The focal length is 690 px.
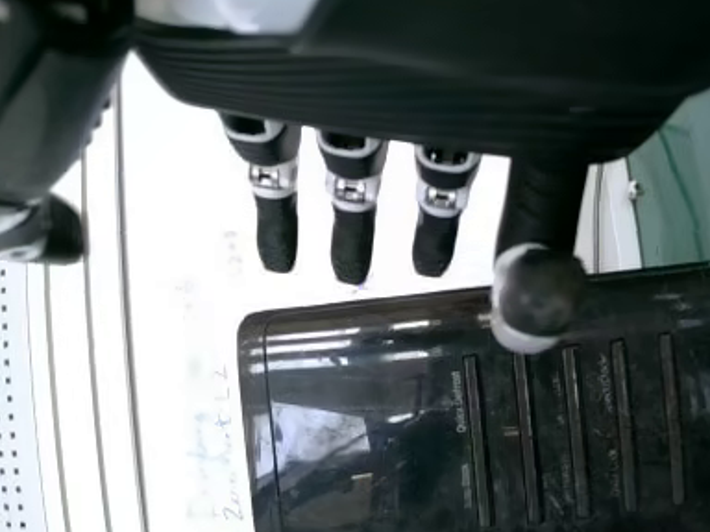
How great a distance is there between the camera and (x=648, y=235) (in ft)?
2.00

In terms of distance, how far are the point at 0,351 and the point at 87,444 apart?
158mm

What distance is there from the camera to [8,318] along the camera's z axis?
2.483 feet

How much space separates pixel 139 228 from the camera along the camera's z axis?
741 mm

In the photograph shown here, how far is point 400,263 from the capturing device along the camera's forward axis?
67.0 centimetres

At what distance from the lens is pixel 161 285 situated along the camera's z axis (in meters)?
0.72

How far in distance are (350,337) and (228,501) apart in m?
0.50

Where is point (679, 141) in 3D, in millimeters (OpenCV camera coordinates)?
(252, -101, 499)

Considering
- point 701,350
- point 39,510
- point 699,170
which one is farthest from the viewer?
point 39,510

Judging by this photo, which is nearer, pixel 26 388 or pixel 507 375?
pixel 507 375

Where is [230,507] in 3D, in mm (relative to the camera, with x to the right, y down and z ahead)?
(-130, 245, 674)

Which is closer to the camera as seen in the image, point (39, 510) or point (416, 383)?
point (416, 383)

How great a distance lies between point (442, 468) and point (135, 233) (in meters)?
0.58

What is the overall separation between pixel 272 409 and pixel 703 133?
0.37 metres

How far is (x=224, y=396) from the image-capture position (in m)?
0.69

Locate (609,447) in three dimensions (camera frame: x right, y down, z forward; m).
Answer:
(0.090, 0.064, 0.228)

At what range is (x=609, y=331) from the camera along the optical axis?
0.769 feet

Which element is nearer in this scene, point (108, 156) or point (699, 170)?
point (699, 170)

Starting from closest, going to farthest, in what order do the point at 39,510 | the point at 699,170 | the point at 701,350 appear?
the point at 701,350, the point at 699,170, the point at 39,510

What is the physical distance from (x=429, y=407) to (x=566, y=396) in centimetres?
4.9

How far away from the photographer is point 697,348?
0.23 meters

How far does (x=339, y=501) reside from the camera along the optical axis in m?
0.24

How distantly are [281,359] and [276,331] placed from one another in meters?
0.01
